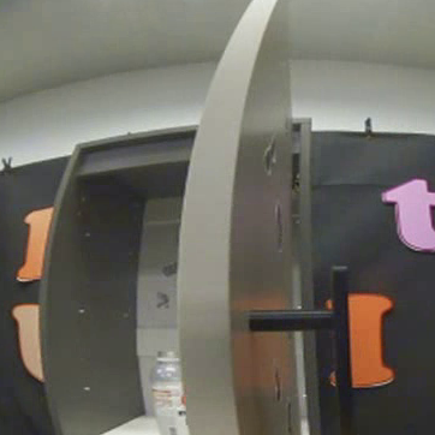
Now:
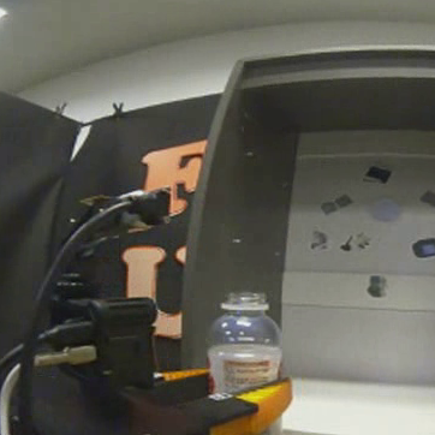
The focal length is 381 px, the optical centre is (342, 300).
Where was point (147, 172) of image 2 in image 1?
[29, 232]
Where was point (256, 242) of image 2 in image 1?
[101, 307]
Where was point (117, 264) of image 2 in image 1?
[9, 320]
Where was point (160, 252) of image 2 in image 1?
[40, 309]
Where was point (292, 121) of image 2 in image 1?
[135, 193]
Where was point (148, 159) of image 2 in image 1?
[30, 219]
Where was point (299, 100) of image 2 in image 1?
[131, 180]
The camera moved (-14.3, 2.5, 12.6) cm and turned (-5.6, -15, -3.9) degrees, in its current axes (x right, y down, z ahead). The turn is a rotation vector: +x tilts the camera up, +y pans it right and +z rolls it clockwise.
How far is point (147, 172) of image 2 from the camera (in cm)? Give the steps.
Same point in image 1: (29, 232)
Lens distortion: too large to triangulate
Depth by eye ≈ 93.7 cm
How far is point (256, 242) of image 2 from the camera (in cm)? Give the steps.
Same point in image 1: (101, 307)
Lens distortion: too large to triangulate
Depth by eye ≈ 59.7 cm
